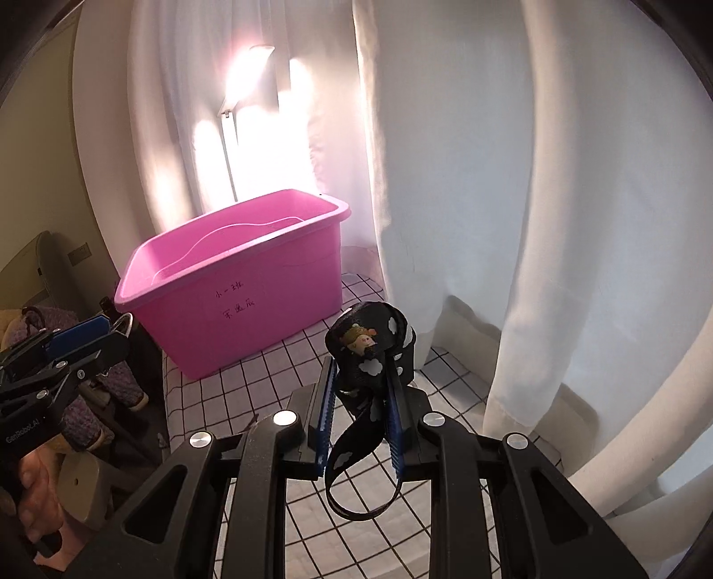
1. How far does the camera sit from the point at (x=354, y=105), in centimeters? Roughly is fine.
roughly 35 cm
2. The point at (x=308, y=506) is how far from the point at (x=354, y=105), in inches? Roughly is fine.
roughly 22 in
